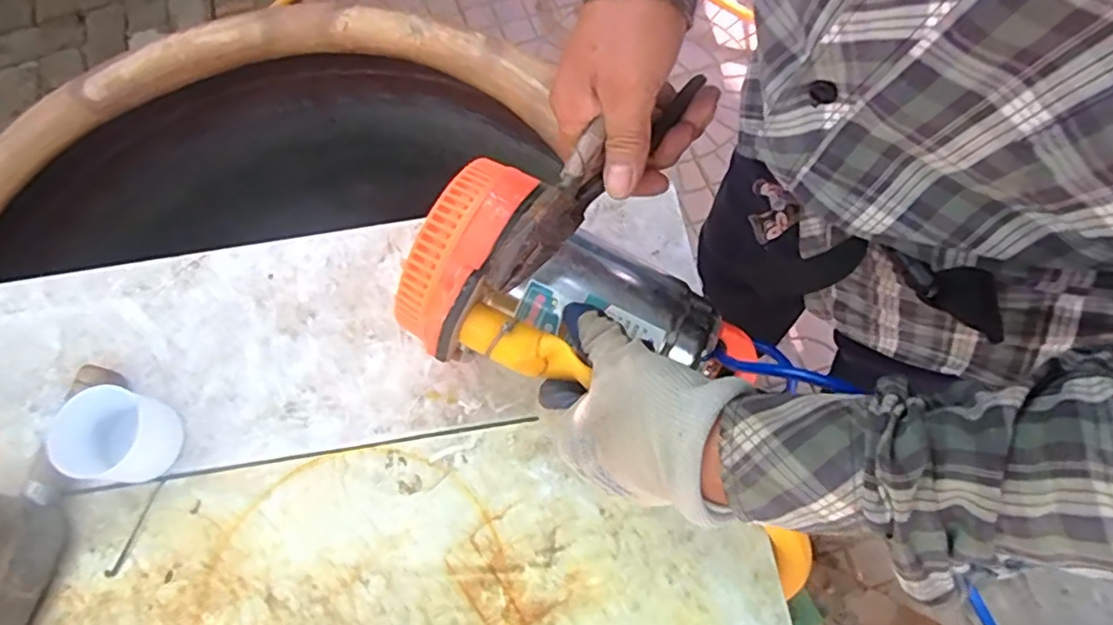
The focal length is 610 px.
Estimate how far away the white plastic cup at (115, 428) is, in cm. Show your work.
Edge pixels: (45, 435), (184, 435)
Physical span ≈ 10.2 cm
Apparent span = 184 − 45 = 139 px
Depth = focal length × physical span / apparent span = 610 × 10.2 / 139 = 44.8 cm
